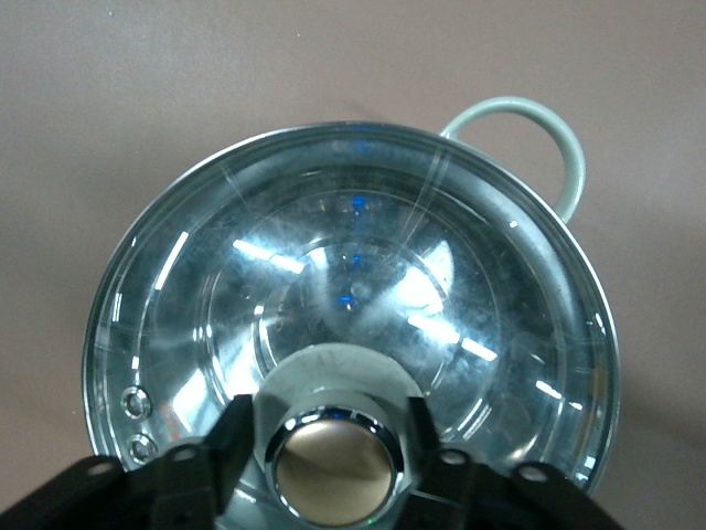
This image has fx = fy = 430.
Prompt: At which pixel can you see a copper-coloured knob, and how far away, in inches?
Response: column 333, row 469, 5.4 in

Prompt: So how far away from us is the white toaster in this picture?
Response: I can't tell, because I don't see any white toaster.

